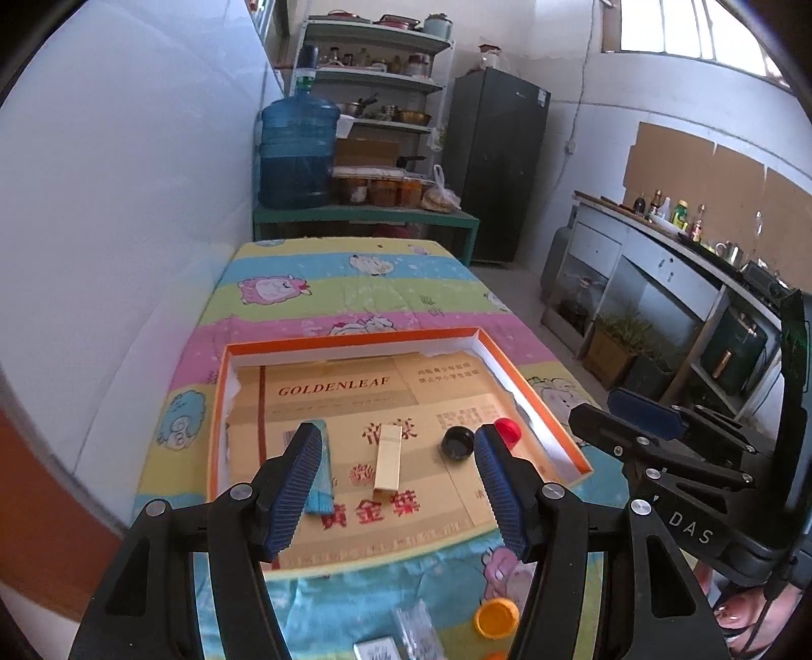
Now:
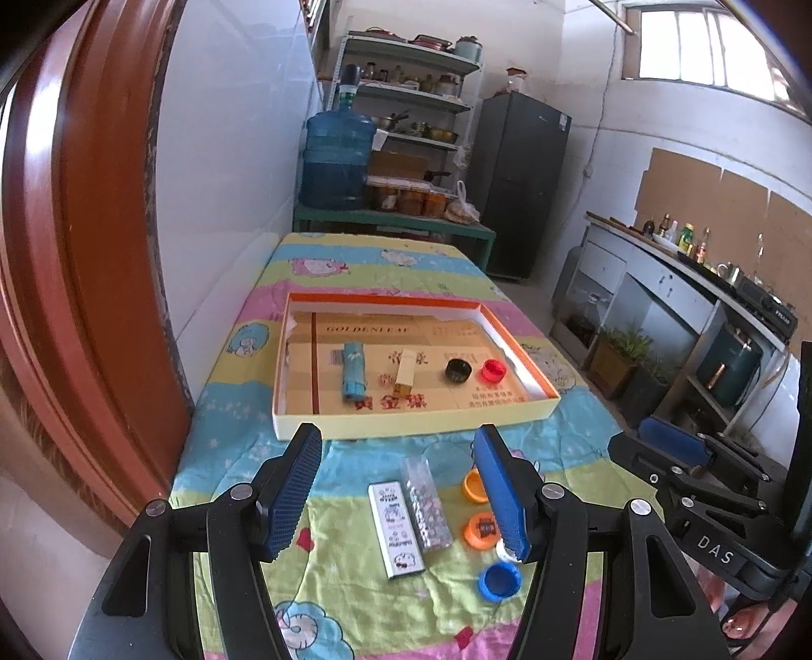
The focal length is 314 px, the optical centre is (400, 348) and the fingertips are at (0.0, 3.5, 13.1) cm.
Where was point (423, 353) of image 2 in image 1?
[410, 420]
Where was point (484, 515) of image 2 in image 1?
[501, 650]
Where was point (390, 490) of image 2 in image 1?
[381, 648]
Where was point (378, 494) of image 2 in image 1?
[367, 654]
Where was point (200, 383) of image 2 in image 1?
[129, 494]
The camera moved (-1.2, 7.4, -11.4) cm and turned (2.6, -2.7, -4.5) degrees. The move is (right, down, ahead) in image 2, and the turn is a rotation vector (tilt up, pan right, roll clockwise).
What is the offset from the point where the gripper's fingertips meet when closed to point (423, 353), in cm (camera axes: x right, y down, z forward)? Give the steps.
Match in image 1: (410, 420)
Lens distortion: small
Corrected for the turn = (410, 420) rotated by (-2.6, 2.7, 4.5) degrees = (419, 436)
Shift in y = 436 − 353 = 83 px
Pixels from centre = 436 − 348 = 88 px
Depth = (focal length × move down − pixels from centre × move ahead) / shift = (314 × 7.4 − 88 × (-11.4)) / 83 = (2323.6 − (-1003.2)) / 83 = 3326.8 / 83 = 40.1 cm
Right of the camera = (x − centre x) × depth / focal length = (423 − 400) × 40.1 / 314 = 2.9 cm
Down from the camera = (y − centre y) × depth / focal length = (353 − 348) × 40.1 / 314 = 0.6 cm
Offset = (right, down, depth) − fingertips = (2.9, 0.6, 40.1) − (0.0, 3.5, 13.1) = (2.9, -2.9, 27.0) cm
Between the fingers? no
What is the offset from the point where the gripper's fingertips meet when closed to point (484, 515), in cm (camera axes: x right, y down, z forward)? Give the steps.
Match in image 1: (501, 650)
Lens distortion: too large to triangulate
Depth ≈ 21.7 cm
Right of the camera ≈ 6.7 cm
Down from the camera ≈ 13.2 cm
Offset = (right, down, depth) − fingertips = (6.7, 13.2, 21.7) − (0.0, 3.5, 13.1) = (6.7, 9.7, 8.6) cm
Between the fingers? no
